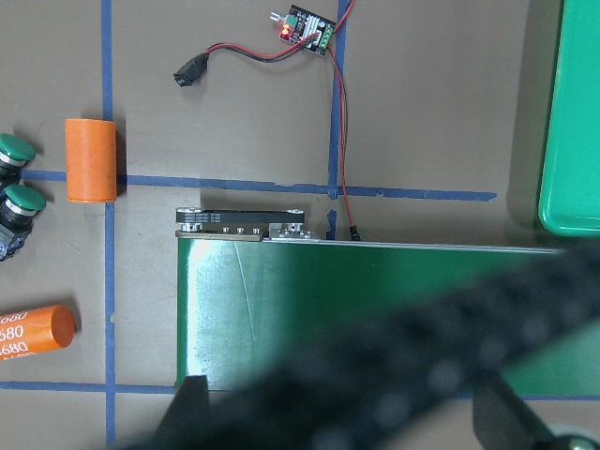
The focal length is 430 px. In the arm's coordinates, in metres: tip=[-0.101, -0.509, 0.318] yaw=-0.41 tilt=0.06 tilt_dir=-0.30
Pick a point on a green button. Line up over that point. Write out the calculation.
Green button: pixel (13, 145)
Going straight down, the gripper lands at: (336, 382)
Error right in the picture ≈ -0.285 m
Error up in the picture ≈ 0.116 m
Picture right, in the arm's axes = (cos(yaw), sin(yaw)) = (cos(-0.41), sin(-0.41)) = (0.917, -0.399)
Picture up, in the arm's axes = (-sin(yaw), cos(yaw)) = (0.399, 0.917)
Move = error right × picture right + error up × picture up = -0.285 × (0.917, -0.399) + 0.116 × (0.399, 0.917) = (-0.215, 0.220) m
Target = tip + move = (-0.101, -0.509) + (-0.215, 0.220) = (-0.316, -0.289) m
Length of the move = √((-0.215)² + 0.220²) = 0.308 m
Lined up before moving (within 0.02 m)? 0.308 ≥ 0.02, so no
